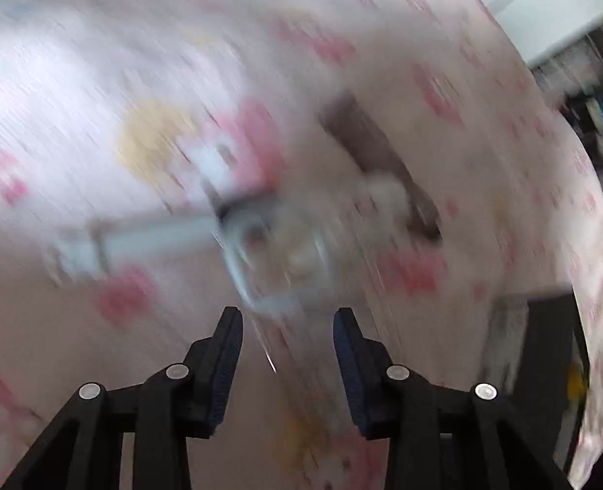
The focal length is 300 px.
Query: please estimate depth for the black container at column 532, row 351
Give it in millimeters.
Result: About 218 mm
Query: Of point column 37, row 316 and the case at column 282, row 257, which has the smaller depth?
Result: Point column 37, row 316
Query: Find the depth of point column 53, row 301. Give it in millimeters.
Result: About 96 mm
